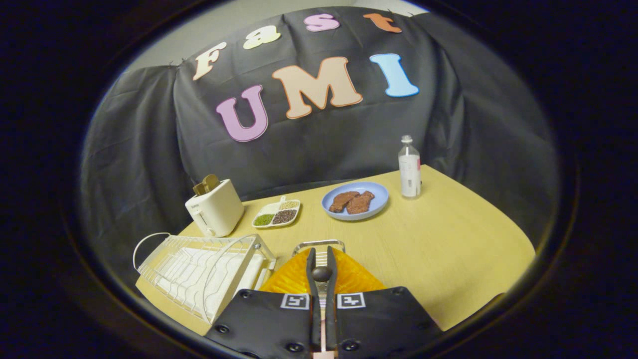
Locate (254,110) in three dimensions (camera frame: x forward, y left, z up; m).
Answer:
(0.664, 0.326, 0.415)

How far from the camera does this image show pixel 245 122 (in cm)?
69.0

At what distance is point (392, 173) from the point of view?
0.60 m

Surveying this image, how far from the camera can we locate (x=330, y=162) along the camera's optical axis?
0.74 metres

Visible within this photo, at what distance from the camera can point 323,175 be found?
77.9 cm

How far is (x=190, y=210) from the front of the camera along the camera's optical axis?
0.40m

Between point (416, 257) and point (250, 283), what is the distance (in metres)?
0.32

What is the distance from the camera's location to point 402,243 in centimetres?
28.5

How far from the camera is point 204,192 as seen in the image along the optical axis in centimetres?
46.5

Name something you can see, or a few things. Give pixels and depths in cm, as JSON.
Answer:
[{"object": "spoon", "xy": [322, 273], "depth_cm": 9.9}, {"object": "plate", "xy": [376, 199], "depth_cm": 44.5}, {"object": "orange basket", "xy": [299, 279], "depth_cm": 9.0}]

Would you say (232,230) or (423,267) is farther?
(232,230)

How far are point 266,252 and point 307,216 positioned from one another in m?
0.20

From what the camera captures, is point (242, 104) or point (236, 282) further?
point (242, 104)

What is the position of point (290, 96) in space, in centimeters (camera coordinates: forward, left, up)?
(62.8, 14.4, 46.5)

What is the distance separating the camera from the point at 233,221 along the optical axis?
1.596ft

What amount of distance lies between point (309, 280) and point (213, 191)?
49.3 cm

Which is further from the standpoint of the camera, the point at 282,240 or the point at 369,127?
the point at 369,127

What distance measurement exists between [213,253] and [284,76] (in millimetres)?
849
